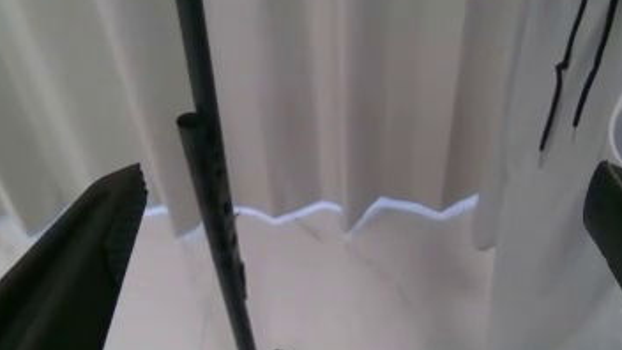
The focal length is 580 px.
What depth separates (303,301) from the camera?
1.276 m

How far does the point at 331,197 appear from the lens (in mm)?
1430

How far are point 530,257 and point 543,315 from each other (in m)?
0.067

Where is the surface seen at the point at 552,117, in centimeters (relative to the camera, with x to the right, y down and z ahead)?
(22.6, -5.3, 52.9)

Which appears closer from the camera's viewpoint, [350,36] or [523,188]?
[523,188]

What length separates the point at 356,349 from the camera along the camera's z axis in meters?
1.181

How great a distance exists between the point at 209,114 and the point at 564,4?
31.4cm

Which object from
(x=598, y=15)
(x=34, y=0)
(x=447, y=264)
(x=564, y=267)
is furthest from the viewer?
(x=447, y=264)

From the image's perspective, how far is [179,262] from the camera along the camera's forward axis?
54.08 inches

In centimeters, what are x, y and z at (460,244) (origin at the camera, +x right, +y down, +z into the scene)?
(36.8, 17.3, 139.0)

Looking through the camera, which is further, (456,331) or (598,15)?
(456,331)

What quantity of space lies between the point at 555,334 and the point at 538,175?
0.178 metres

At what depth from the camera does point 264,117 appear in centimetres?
126.6

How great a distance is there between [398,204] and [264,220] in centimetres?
35.2

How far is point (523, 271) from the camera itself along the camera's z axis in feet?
2.067

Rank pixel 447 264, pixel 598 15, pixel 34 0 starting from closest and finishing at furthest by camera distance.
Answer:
1. pixel 598 15
2. pixel 34 0
3. pixel 447 264

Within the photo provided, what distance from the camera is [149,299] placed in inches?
50.91

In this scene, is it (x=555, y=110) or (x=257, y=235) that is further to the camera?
(x=257, y=235)

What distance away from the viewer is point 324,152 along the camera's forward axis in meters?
1.354

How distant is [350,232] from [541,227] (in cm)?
86.6

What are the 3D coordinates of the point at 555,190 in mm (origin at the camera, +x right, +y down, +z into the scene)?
(239, 15, 550)

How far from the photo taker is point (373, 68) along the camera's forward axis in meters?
1.171

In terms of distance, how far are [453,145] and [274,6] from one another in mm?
516
